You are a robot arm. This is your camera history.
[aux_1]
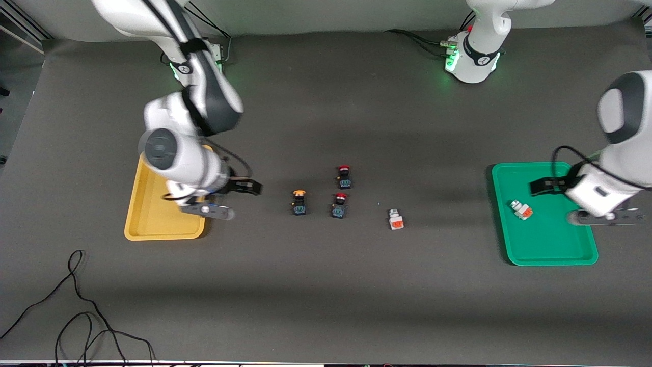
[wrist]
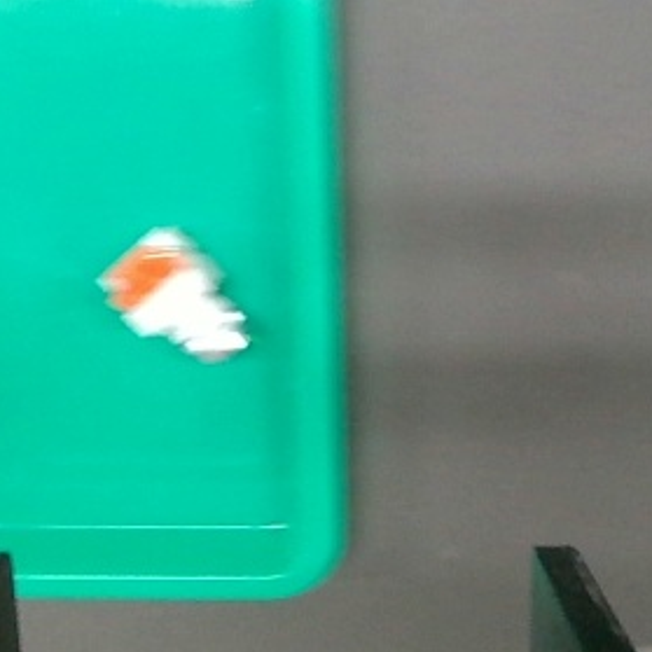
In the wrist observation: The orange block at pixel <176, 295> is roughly 4.4 cm across.
